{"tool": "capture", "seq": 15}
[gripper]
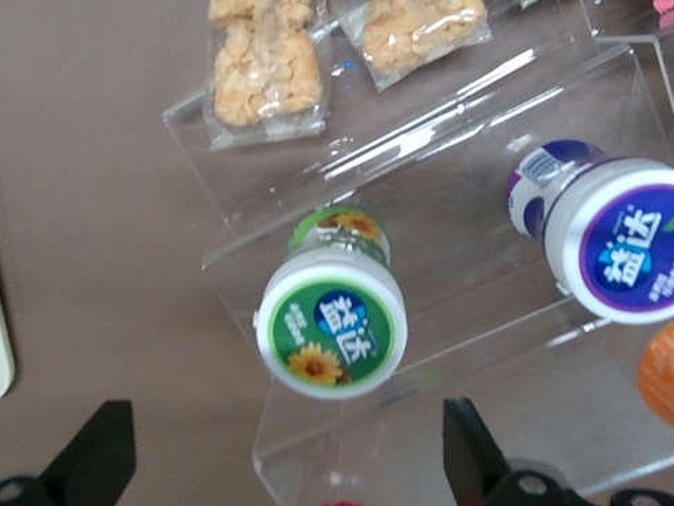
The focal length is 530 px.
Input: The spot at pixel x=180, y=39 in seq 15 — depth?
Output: 322 mm
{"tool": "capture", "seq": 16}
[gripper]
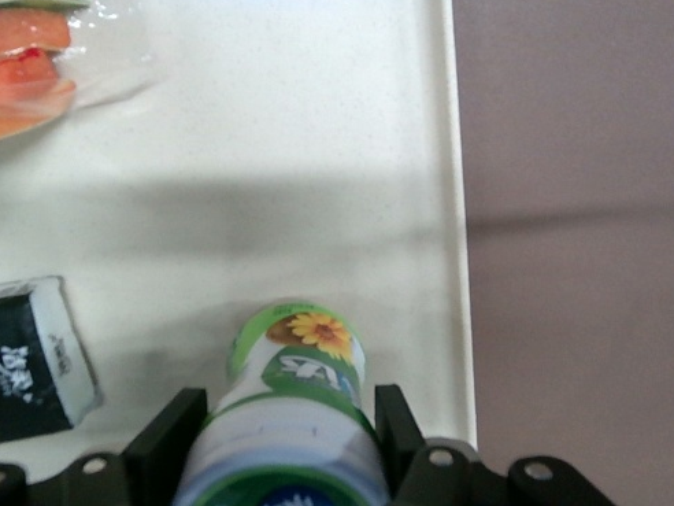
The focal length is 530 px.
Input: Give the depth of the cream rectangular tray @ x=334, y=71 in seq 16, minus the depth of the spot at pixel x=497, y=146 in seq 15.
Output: -139 mm
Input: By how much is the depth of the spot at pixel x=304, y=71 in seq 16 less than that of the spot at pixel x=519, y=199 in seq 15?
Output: 51 mm
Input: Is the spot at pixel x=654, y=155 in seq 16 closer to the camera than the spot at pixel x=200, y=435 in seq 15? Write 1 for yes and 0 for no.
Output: 1
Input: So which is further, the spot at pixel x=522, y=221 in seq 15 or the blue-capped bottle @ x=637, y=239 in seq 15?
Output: the spot at pixel x=522, y=221 in seq 15
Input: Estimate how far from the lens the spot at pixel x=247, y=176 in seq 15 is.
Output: 345 mm
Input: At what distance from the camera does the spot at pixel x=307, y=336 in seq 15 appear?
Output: 192 mm
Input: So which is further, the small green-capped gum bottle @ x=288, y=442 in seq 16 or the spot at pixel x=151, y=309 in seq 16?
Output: the spot at pixel x=151, y=309 in seq 16
